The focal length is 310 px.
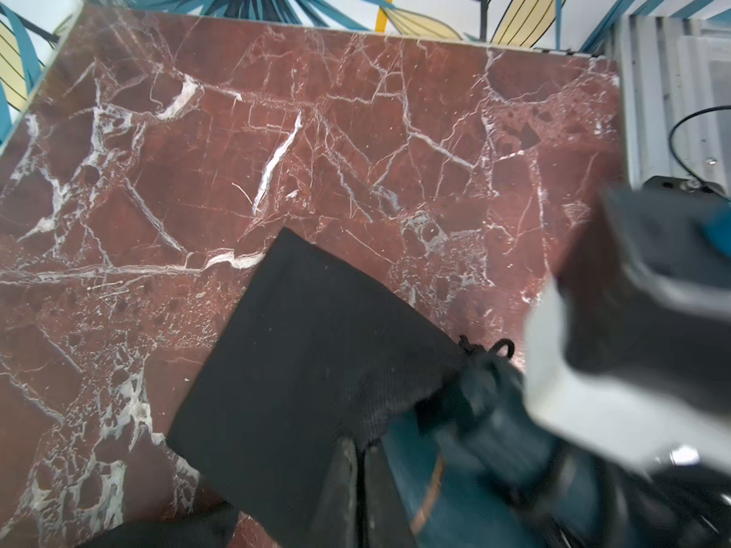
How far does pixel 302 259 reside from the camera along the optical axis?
1.026 ft

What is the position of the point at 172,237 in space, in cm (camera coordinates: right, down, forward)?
(-20.5, -3.7, 32.5)

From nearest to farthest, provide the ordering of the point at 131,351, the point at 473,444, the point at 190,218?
the point at 473,444
the point at 131,351
the point at 190,218

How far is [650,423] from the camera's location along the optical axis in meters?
0.062

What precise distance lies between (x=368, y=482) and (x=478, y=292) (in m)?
0.255

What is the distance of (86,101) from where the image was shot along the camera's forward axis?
14.83 inches

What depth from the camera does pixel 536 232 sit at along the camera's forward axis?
1.044 ft

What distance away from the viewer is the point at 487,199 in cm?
32.9

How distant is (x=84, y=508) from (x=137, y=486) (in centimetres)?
4.7

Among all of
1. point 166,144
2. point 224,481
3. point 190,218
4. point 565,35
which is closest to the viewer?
point 224,481

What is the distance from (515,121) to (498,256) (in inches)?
6.07

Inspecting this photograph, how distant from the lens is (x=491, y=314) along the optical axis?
0.298 meters

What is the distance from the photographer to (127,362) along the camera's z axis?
292 millimetres

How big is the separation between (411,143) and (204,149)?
0.778ft

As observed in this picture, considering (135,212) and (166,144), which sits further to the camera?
(166,144)

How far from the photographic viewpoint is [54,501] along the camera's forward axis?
263mm

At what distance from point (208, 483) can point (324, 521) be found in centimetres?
26.5

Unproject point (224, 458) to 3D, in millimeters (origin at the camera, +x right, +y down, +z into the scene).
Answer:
(-118, 145, 258)

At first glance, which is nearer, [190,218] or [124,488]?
[124,488]

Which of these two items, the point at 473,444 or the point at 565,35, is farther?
the point at 565,35

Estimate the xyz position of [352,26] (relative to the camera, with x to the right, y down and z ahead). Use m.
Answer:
(-0.020, -0.340, 0.454)

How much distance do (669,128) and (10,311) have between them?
2.345ft

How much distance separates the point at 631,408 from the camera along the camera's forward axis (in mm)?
62
